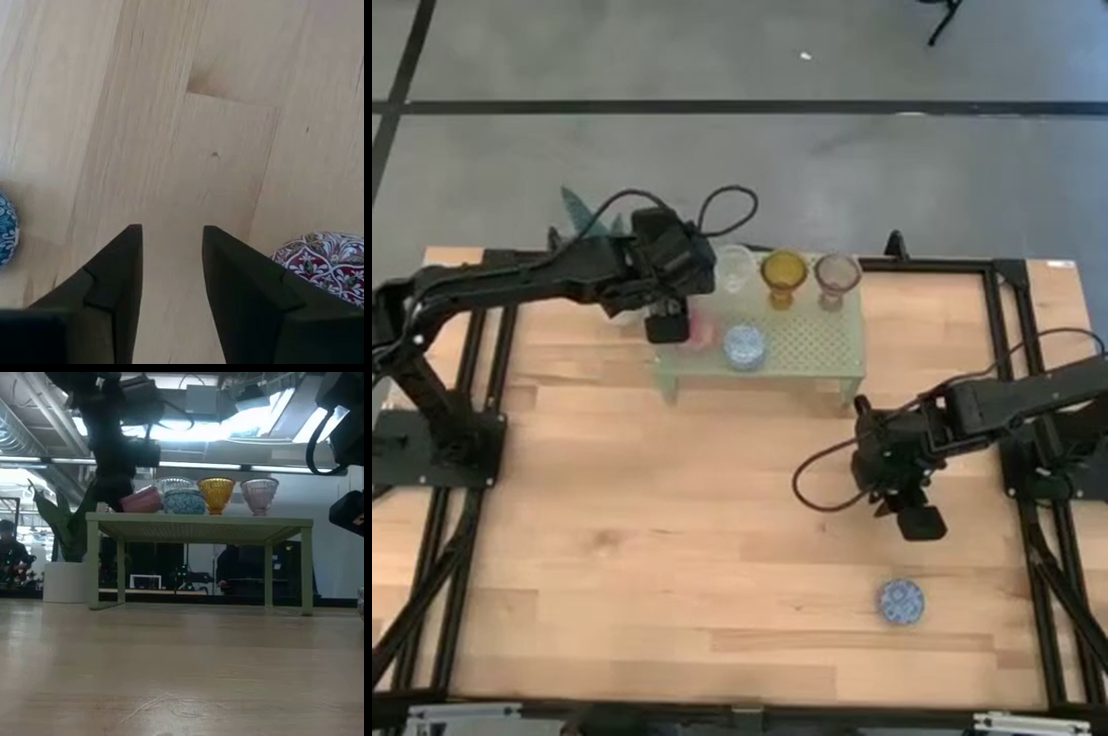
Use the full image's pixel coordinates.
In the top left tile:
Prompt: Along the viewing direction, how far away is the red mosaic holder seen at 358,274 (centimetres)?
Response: 12.1 centimetres, roughly.

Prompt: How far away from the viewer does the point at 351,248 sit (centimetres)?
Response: Maybe 12.3 centimetres.

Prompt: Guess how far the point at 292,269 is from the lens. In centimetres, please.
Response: I'd estimate 12.6 centimetres.

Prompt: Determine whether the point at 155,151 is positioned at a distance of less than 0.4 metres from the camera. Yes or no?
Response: yes

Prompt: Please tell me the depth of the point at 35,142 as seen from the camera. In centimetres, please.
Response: Roughly 18.2 centimetres.

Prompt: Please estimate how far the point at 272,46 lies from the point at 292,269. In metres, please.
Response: Around 0.101 metres.

